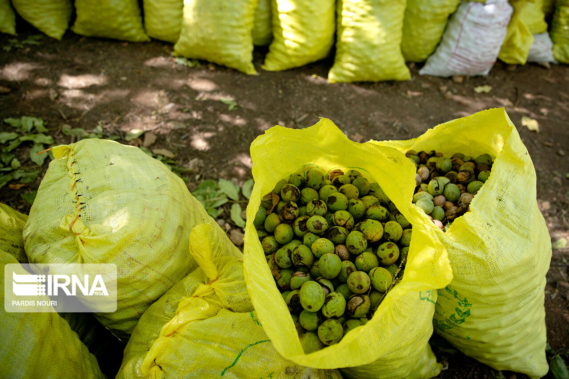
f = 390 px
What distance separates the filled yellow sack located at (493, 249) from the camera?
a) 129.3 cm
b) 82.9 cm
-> b)
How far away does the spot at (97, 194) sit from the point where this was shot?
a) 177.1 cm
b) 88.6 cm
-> b)
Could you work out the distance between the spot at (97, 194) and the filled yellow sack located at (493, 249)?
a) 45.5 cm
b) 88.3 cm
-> b)
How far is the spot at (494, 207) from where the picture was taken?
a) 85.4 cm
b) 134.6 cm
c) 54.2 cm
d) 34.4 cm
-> a)
